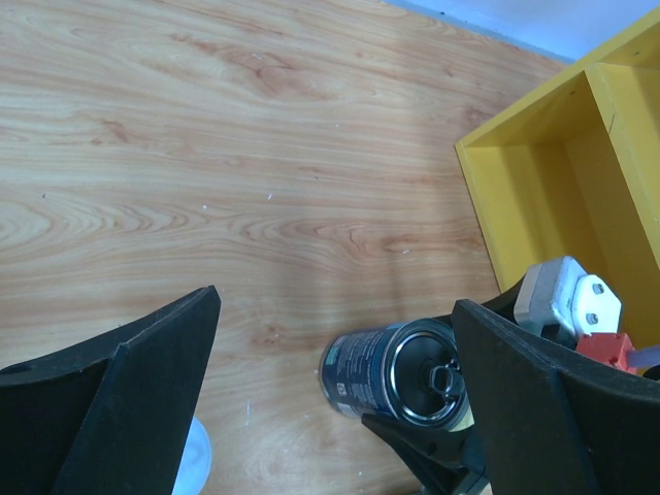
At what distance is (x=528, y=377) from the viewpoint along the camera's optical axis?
9.0 cm

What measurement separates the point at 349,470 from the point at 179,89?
0.39 meters

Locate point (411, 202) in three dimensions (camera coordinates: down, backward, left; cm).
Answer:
(-5.8, -48.1, -9.0)

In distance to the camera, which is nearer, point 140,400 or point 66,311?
point 140,400

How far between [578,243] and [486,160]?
0.20 metres

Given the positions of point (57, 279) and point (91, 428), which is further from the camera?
point (57, 279)

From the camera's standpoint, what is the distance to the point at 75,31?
13.92 inches

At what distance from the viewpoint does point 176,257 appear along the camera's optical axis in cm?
34.7

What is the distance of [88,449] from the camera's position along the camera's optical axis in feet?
0.24

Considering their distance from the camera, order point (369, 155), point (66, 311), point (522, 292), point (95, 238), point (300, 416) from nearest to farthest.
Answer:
point (522, 292) → point (66, 311) → point (95, 238) → point (300, 416) → point (369, 155)

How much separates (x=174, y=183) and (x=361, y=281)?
20.5 centimetres

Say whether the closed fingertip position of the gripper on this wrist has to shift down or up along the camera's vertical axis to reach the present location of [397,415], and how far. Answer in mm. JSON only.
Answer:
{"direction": "down", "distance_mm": 98}

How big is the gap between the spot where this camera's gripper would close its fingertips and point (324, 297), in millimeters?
253

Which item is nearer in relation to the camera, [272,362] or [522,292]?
[522,292]

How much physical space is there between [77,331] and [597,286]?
0.35 meters

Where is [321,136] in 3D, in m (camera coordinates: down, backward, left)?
(-0.127, -0.445, 0.017)

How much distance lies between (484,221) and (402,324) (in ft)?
0.87

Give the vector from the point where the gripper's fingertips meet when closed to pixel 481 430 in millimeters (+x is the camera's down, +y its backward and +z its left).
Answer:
(34, 31, -43)

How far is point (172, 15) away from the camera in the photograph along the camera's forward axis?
1.311 feet

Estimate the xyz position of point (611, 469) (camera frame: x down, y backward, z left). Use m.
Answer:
(0.035, -0.064, -0.044)

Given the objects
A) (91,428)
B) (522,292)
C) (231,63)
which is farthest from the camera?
(231,63)

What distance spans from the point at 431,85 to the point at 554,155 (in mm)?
229

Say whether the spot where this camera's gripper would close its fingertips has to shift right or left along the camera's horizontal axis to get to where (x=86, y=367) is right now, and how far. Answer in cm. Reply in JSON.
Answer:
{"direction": "left", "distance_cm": 4.6}

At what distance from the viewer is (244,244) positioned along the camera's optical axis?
0.38m

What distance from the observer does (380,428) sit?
0.948ft

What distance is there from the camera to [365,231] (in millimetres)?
441

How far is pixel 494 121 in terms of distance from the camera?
18.93 inches
